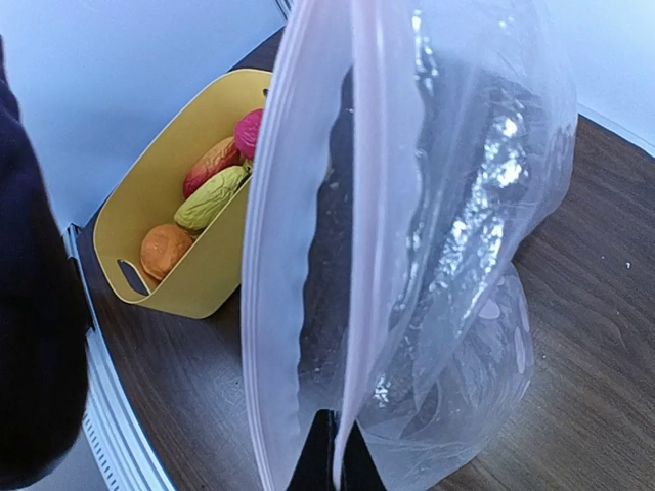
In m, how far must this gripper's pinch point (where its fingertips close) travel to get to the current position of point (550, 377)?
0.269

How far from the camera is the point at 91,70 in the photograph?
1.668 ft

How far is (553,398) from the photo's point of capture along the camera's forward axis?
250 millimetres

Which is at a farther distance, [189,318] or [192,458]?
[189,318]

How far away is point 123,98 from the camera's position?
23.19 inches

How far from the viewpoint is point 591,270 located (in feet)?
0.927

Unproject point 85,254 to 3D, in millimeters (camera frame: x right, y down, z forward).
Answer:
(-501, 22, 582)

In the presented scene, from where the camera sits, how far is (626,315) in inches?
9.85

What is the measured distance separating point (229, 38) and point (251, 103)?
1.180 ft

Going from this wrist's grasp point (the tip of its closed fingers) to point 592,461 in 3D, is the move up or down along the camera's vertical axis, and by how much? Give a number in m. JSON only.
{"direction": "down", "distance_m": 0.144}

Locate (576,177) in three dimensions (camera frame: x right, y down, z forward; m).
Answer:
(0.279, -0.075, 0.325)

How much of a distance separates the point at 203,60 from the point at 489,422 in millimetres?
821

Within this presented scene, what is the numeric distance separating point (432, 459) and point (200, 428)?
0.263m

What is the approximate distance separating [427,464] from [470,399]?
2.77 inches

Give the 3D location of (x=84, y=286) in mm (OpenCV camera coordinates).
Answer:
(-472, 83, 541)

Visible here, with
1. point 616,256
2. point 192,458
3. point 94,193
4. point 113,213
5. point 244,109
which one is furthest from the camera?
point 94,193

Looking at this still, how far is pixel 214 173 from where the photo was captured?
0.456 m

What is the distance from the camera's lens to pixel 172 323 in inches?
16.83

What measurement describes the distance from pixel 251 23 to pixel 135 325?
27.08 inches

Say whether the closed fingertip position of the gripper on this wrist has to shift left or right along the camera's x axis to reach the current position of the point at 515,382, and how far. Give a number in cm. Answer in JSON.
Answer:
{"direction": "right", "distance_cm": 16.6}

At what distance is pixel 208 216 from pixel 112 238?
143 mm

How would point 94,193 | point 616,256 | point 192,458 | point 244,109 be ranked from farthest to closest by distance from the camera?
point 94,193 > point 244,109 > point 192,458 > point 616,256

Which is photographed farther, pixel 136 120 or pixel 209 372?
pixel 136 120

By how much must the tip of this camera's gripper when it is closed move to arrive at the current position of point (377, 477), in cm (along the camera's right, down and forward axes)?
(0.8, -0.6, -3.2)

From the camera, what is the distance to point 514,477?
232 mm

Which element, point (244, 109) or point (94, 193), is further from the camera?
point (94, 193)

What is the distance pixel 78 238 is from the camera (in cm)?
61.6
